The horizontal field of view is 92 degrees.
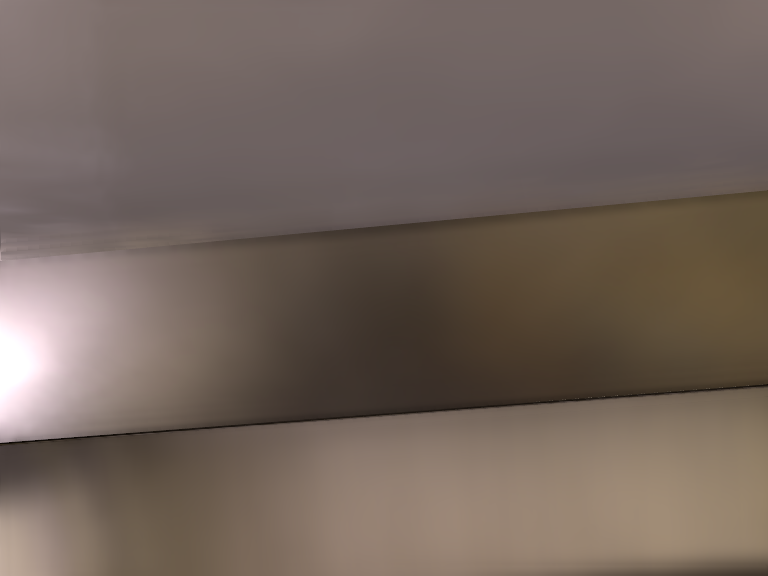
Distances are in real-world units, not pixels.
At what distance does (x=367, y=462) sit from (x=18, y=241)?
0.790ft

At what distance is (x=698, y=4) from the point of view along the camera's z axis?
0.038 m

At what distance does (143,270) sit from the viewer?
0.667ft

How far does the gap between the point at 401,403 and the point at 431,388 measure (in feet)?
0.087

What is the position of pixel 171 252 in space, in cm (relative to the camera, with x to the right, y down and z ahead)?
(-11.3, -1.9, 19.7)

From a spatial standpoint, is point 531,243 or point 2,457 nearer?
point 531,243

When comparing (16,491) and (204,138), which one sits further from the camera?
(16,491)

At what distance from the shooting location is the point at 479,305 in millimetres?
223

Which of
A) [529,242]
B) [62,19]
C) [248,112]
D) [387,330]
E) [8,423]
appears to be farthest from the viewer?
[8,423]

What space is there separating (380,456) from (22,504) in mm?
283

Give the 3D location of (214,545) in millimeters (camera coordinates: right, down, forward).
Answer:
(-131, 199, 287)

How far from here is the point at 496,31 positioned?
39mm

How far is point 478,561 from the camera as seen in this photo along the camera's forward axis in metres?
0.282

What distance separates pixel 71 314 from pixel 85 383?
6.4 cm

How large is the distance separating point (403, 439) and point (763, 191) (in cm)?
25.6

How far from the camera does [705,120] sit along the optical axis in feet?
0.240

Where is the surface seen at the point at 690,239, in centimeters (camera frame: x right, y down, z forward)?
(16.5, -2.6, 20.1)

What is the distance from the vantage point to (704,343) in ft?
0.809

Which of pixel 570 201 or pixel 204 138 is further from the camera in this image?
pixel 570 201

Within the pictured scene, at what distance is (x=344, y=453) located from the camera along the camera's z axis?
0.924 ft

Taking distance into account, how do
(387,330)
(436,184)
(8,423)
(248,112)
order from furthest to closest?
(8,423)
(387,330)
(436,184)
(248,112)

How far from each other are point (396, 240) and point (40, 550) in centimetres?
37.2

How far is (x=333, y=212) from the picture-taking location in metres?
0.140
